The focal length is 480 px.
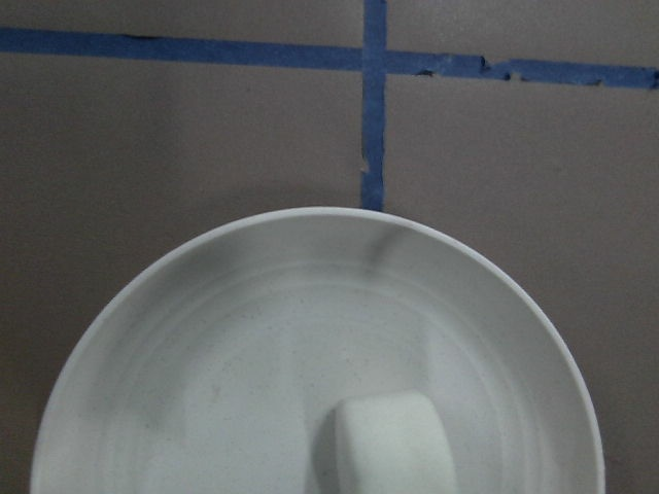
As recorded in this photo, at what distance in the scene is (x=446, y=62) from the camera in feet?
0.66

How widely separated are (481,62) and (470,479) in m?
0.17

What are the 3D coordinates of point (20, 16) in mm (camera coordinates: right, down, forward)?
(-122, -92, 188)

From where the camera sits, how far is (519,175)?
0.20 m

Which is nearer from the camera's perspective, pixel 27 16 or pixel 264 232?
pixel 264 232

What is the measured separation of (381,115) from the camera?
19.7 centimetres

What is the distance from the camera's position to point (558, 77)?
20.4 centimetres

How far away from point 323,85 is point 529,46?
90 mm

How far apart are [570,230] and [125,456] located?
0.20 metres

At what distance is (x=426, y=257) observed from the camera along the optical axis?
17.5 centimetres

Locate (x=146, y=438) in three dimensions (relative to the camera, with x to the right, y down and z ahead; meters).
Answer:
(-0.067, 0.069, 0.174)

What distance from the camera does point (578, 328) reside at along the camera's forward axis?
0.651 feet

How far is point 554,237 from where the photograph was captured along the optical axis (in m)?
0.20

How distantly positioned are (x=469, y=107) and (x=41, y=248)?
18.0 cm

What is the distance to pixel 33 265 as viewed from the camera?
0.18m

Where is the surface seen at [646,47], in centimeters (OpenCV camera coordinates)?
(13.8, -8.8, 20.8)

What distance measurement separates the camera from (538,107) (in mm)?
202

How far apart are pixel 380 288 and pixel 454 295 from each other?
0.03m

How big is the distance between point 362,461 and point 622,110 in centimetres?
18.1

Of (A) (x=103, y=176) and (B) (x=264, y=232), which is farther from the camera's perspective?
(A) (x=103, y=176)
